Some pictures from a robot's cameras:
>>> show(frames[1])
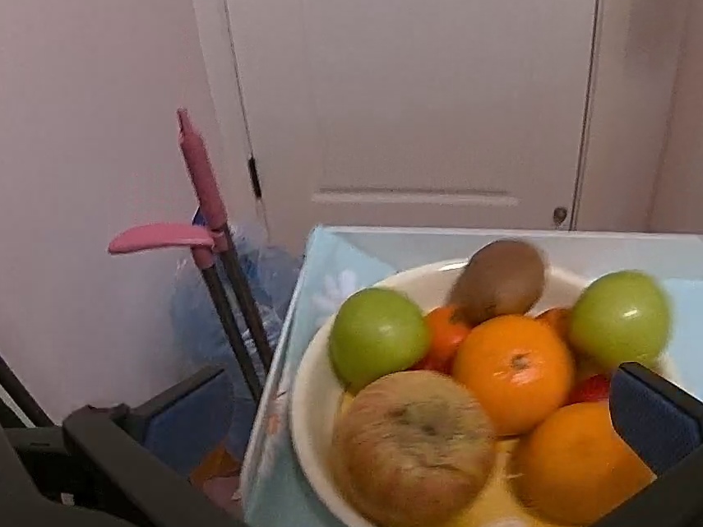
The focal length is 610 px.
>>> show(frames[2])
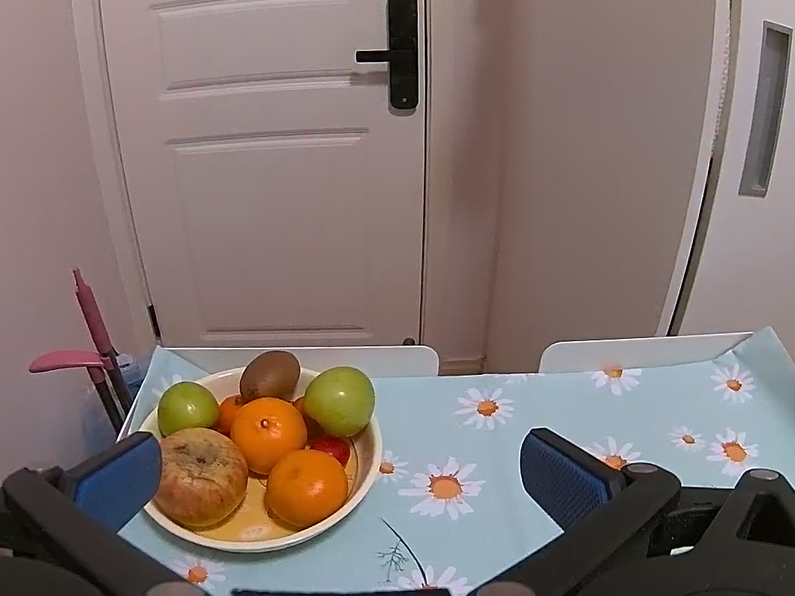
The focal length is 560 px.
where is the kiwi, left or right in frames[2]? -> Left.
